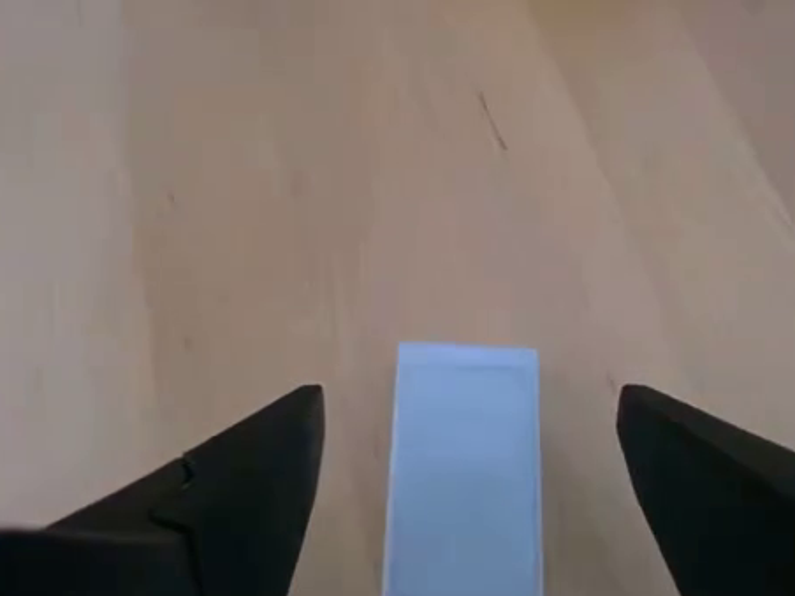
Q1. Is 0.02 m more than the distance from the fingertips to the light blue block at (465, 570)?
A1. No

